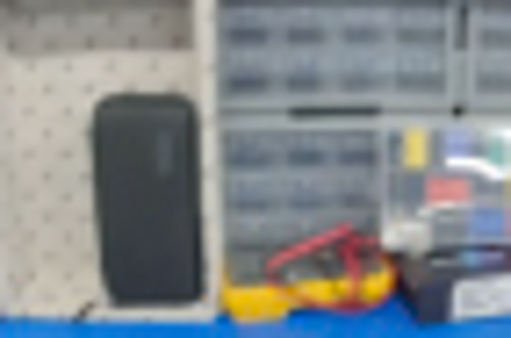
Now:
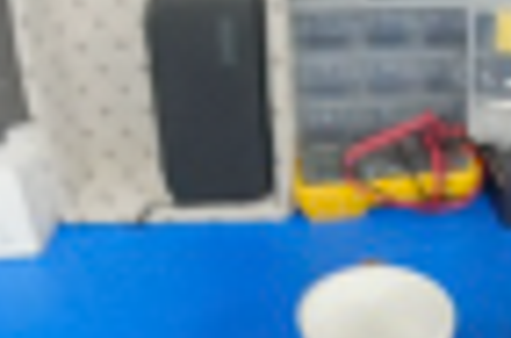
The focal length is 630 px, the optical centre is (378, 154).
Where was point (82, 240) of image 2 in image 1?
[24, 332]
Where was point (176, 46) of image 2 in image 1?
[117, 155]
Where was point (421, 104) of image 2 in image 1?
[336, 218]
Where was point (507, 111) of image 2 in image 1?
[417, 222]
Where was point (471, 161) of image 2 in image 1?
[385, 268]
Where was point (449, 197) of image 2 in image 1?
[365, 301]
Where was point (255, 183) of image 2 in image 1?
[186, 287]
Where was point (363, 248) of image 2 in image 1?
out of view
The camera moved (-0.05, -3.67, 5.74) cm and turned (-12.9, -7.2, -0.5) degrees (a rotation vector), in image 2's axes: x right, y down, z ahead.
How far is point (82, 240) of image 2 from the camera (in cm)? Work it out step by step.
In image 1: (24, 332)
Lens distortion: too large to triangulate
Estimated depth ≈ 57.2 cm
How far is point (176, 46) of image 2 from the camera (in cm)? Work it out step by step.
In image 1: (117, 155)
Lens distortion: too large to triangulate
Estimated depth ≈ 52.4 cm
